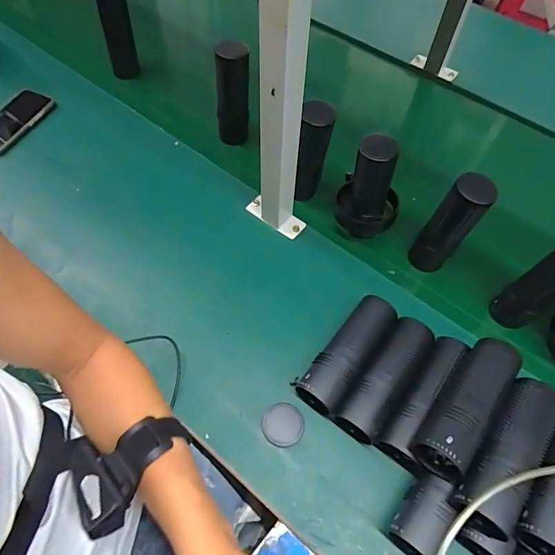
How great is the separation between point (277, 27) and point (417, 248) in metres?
0.375

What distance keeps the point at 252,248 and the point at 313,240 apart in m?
0.104

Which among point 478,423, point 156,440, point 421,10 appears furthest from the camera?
point 421,10

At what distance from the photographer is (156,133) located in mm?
771

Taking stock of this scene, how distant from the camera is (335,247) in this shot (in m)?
0.658

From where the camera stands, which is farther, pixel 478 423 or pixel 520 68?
pixel 520 68

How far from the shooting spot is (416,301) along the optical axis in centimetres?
61.0

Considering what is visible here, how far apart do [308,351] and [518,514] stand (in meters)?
0.294

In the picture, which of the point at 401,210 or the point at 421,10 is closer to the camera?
the point at 401,210

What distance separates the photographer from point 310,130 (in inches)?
22.96

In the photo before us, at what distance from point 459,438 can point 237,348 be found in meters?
0.315

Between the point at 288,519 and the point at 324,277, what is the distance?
0.332m

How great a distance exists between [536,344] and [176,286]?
0.559 m

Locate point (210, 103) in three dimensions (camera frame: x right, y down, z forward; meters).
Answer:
(-0.233, -0.604, 1.414)

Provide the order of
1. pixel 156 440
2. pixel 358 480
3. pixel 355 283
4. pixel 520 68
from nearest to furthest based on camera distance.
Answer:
pixel 156 440 → pixel 358 480 → pixel 355 283 → pixel 520 68

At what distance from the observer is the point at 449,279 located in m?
0.652

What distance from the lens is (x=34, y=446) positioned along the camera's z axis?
13.75 inches

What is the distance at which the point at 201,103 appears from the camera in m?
1.422

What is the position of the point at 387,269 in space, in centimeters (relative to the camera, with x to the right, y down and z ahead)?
(17.4, -1.3, 64.6)

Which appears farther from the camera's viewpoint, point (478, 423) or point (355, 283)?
point (355, 283)

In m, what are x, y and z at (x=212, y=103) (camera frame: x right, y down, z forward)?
(-0.222, -0.601, 1.408)

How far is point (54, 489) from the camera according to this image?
0.354 m

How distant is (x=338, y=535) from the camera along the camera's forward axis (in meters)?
0.457
